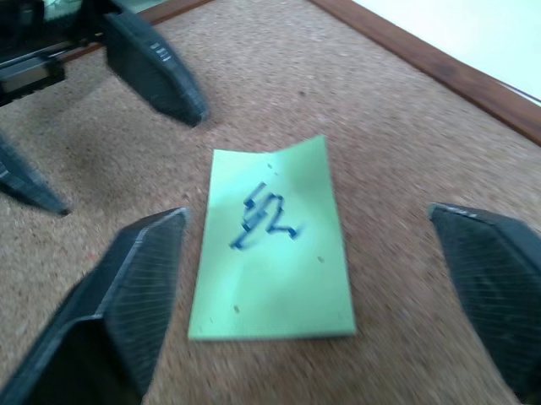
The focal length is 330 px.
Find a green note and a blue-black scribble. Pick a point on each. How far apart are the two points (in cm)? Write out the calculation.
Green note: pixel (273, 282), depth: about 11.6 cm
Blue-black scribble: pixel (254, 215), depth: about 13.2 cm
Difference in the image plane: about 2.4 cm
Depth difference = 13.2 - 11.6 = 1.6 cm
Straight-line distance = sqrt(difference in the image plane^2 + depth difference^2) = sqrt(2.4^2 + 1.6^2) = 2.9 cm
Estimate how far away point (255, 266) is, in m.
0.120
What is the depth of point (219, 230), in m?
0.129
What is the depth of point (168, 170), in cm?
14.8
